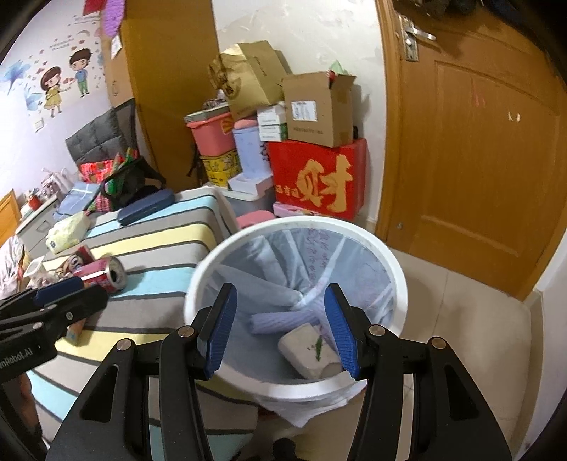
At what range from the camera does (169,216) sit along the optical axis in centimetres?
39.2

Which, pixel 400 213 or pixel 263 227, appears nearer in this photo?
pixel 263 227

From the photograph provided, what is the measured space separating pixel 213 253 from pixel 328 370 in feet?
0.693

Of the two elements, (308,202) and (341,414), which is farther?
(308,202)

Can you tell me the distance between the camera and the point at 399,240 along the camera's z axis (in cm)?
88.0

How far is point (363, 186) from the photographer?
878 millimetres

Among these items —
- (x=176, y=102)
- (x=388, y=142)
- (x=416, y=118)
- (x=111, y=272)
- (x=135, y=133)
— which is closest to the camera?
(x=111, y=272)

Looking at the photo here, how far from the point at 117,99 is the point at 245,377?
155.4cm

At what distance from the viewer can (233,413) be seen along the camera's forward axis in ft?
0.685

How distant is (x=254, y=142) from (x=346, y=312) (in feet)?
3.156

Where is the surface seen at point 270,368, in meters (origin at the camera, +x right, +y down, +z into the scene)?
(-0.010, 0.172, 0.243)

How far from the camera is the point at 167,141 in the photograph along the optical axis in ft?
3.143

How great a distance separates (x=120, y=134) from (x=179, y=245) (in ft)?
2.573

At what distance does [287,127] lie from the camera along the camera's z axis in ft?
2.635

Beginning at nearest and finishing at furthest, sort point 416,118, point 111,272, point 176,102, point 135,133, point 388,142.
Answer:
point 111,272, point 416,118, point 388,142, point 135,133, point 176,102

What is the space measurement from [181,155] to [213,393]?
1.149 meters

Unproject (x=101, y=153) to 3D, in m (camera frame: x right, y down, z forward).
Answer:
(-0.813, -0.376, 0.708)

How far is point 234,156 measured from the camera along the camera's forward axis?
1.075 meters

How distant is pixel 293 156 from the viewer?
84.7cm

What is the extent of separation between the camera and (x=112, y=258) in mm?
240

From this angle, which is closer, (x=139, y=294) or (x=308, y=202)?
(x=139, y=294)

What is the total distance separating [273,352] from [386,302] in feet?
0.544

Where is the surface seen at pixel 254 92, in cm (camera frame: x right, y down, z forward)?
(-9.2, -54.9, 71.1)
